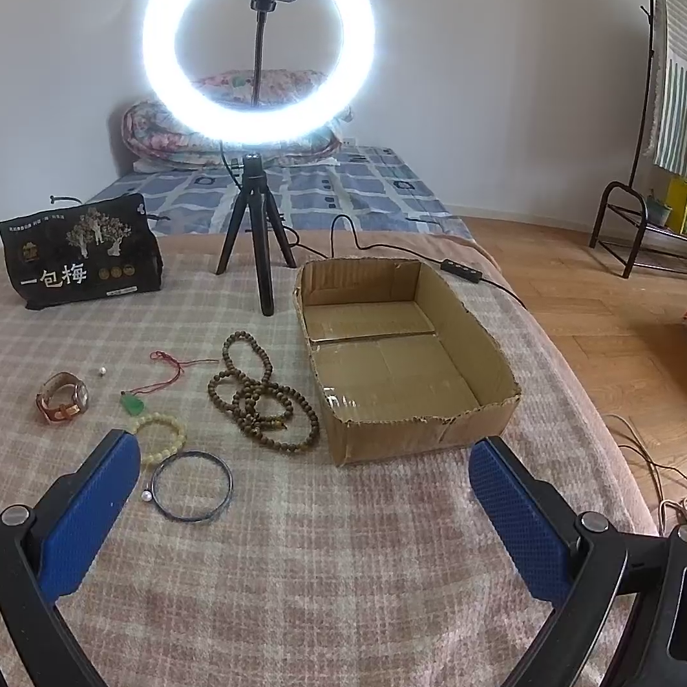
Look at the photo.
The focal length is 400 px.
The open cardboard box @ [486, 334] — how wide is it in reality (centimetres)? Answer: Best guess: 18.9 centimetres.
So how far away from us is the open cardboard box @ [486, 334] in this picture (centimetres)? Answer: Maybe 36.4 centimetres.
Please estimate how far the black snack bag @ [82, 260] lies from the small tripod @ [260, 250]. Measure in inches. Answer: About 10.2 inches apart.
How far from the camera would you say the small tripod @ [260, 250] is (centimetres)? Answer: It's 50.3 centimetres away.
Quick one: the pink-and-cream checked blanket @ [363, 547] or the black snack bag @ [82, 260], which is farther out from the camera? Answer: The black snack bag, by depth.
